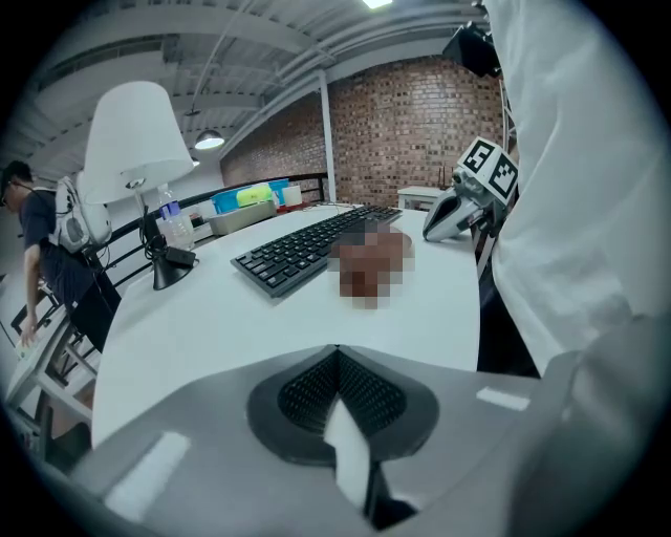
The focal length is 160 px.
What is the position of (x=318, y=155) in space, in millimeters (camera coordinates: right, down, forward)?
(-260, -1769, 2197)

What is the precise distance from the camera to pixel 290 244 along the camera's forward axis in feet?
0.794

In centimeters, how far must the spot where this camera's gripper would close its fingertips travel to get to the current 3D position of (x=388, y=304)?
5.9

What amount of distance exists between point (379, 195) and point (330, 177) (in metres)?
0.765

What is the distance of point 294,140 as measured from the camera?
7.511ft

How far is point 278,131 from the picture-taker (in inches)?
93.85

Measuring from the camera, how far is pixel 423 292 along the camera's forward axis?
15.5cm

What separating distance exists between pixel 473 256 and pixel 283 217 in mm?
538

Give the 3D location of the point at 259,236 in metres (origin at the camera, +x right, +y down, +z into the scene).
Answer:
(-0.186, -0.076, 0.367)

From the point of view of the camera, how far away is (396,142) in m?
1.521

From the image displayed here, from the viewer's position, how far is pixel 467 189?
197 mm

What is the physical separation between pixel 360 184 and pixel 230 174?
457.3 cm

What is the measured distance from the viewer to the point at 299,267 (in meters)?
0.188

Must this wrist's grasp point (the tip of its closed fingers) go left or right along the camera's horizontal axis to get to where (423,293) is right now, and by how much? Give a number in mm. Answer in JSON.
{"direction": "right", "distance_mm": 85}

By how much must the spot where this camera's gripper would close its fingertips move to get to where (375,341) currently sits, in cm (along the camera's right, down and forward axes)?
(2.4, 0.4, 0.4)

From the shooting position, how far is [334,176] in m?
2.228

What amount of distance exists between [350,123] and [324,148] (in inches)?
21.71

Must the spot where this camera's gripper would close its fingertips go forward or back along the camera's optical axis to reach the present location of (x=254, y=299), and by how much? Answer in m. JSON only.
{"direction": "forward", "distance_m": 0.056}

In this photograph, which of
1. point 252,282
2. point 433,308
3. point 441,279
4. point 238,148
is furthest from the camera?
point 238,148

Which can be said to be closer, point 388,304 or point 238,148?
point 388,304

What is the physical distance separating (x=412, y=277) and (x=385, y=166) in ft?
6.920

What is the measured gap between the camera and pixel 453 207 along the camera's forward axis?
9.58 inches

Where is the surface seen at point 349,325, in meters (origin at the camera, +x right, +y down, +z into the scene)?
(0.013, 0.050, 0.129)

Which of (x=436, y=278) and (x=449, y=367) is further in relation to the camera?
(x=436, y=278)

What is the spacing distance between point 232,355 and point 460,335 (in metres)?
0.190

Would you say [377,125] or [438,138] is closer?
[438,138]

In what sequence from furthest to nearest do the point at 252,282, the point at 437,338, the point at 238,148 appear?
1. the point at 238,148
2. the point at 252,282
3. the point at 437,338
